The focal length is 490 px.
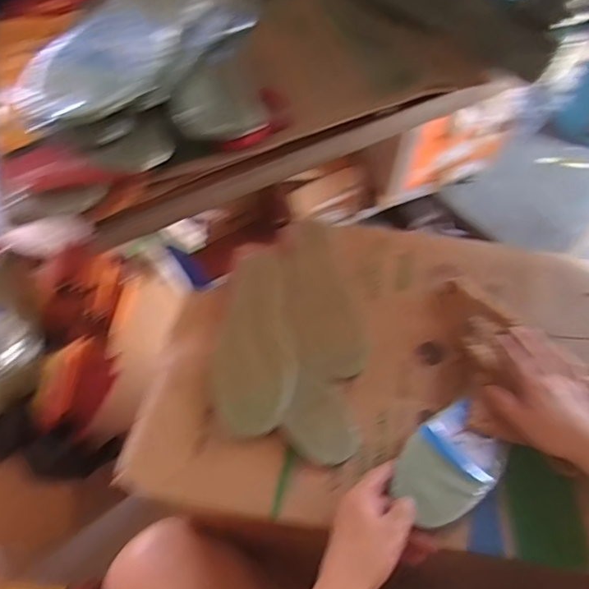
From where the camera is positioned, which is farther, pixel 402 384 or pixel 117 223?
pixel 402 384

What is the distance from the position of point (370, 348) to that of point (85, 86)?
1.303 ft

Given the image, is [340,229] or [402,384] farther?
[340,229]

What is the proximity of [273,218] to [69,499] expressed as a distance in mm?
671

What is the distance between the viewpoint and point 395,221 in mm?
1367

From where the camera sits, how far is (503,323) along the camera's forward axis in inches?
23.07

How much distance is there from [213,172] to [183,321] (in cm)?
24.9

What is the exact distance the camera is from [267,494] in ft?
1.587

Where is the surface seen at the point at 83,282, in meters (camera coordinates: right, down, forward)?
(-0.337, -0.019, 0.807)

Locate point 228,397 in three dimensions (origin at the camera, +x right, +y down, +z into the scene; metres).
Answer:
(-0.072, 0.113, 0.543)

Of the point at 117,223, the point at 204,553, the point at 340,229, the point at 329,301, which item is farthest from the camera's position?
the point at 340,229

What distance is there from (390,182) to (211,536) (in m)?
0.876

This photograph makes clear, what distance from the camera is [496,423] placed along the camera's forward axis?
515 mm

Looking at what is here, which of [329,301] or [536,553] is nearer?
[536,553]

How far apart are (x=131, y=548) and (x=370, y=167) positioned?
2.873 feet

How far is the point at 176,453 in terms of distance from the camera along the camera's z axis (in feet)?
1.652

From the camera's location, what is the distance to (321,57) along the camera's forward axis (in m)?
0.473

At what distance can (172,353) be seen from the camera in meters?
0.577

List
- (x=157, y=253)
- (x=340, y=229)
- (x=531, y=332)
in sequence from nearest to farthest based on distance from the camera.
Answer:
(x=531, y=332), (x=340, y=229), (x=157, y=253)

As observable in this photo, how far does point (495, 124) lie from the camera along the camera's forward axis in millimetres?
1197

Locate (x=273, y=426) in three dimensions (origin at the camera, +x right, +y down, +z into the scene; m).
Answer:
(-0.022, 0.142, 0.527)

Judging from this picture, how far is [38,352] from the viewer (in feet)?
2.708

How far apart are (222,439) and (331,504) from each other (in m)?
0.131
